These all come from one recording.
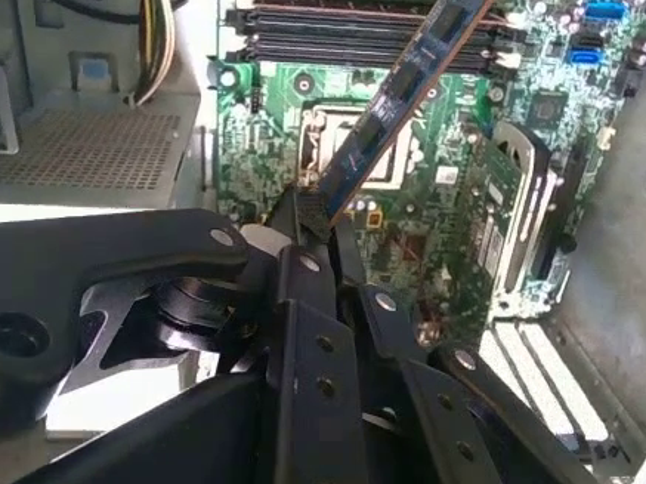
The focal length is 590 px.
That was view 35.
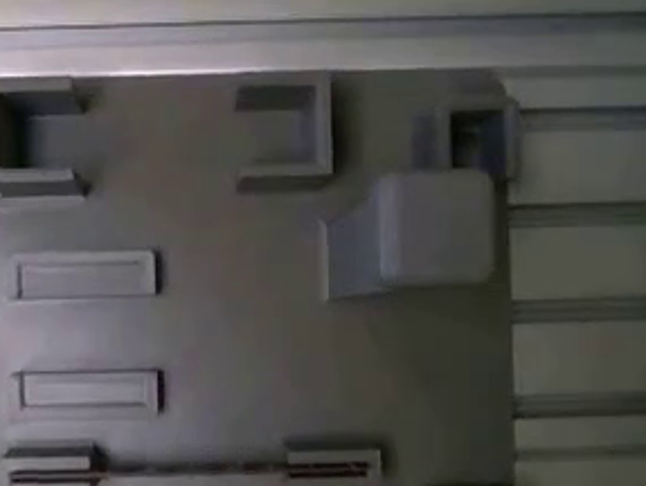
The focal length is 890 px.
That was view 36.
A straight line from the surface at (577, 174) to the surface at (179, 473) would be 8 inches long.
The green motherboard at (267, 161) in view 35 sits 14 inches from the camera.
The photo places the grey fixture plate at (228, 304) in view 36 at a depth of 14 inches.
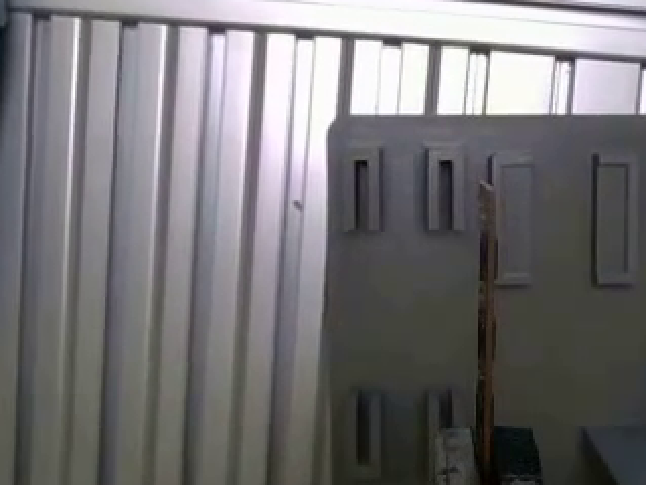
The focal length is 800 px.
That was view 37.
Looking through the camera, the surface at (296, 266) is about 15 inches away.
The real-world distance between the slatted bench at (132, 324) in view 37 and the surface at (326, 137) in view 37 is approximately 5 inches.
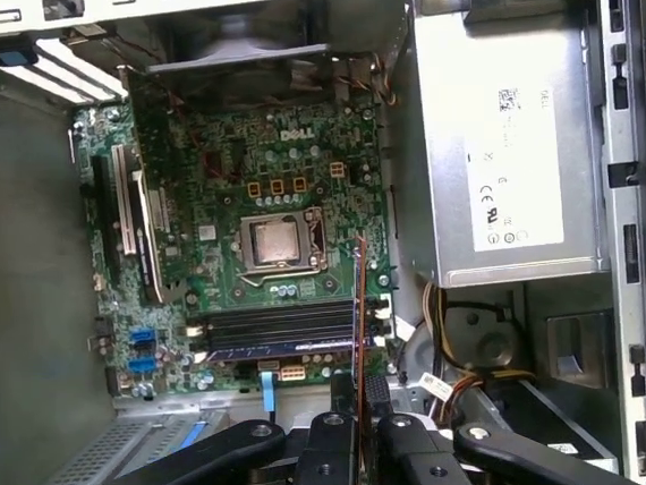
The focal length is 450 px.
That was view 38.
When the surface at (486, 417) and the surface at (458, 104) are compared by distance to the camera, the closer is the surface at (458, 104).
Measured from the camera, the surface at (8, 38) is 9 inches away.
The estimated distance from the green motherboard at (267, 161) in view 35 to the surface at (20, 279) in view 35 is 11 inches.
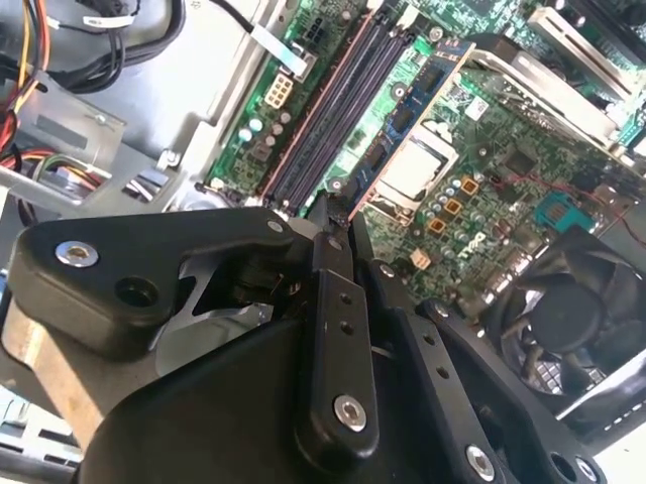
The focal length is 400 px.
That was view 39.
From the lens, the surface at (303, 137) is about 10 inches away.
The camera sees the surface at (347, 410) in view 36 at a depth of 14 inches.
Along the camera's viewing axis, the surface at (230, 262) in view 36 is 14 inches out.
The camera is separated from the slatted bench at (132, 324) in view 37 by 15 inches.
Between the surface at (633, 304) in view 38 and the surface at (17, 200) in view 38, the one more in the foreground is the surface at (633, 304) in view 38.
